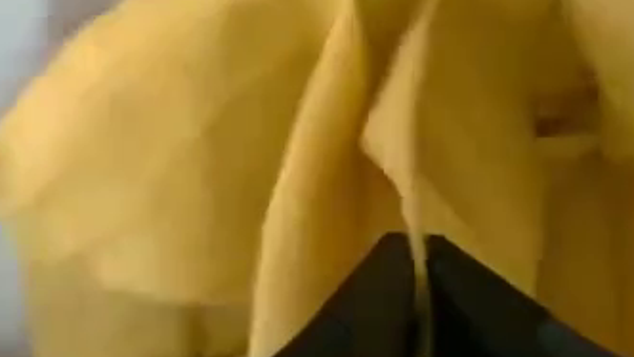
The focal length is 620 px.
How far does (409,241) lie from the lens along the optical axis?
10.2cm

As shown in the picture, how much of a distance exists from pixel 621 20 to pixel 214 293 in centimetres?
15.4

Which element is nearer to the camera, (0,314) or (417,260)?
(417,260)

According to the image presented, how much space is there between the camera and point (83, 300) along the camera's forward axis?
0.223 m

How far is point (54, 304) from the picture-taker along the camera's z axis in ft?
0.741

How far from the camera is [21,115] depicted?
0.183m

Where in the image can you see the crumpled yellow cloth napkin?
[409, 128]

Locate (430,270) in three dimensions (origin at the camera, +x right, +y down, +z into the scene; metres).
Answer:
(0.017, 0.013, 0.090)

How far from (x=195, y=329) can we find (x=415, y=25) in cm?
13.4

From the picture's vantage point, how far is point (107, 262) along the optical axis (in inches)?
8.38

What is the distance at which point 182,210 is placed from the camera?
203 millimetres

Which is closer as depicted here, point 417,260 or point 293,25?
point 417,260

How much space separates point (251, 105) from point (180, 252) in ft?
0.191

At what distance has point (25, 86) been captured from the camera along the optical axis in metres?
0.184

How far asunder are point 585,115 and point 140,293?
15.9 centimetres

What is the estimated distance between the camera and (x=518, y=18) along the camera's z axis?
0.555ft

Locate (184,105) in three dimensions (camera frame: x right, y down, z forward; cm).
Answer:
(-3.8, -2.1, 18.3)

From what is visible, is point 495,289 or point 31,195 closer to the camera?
point 495,289
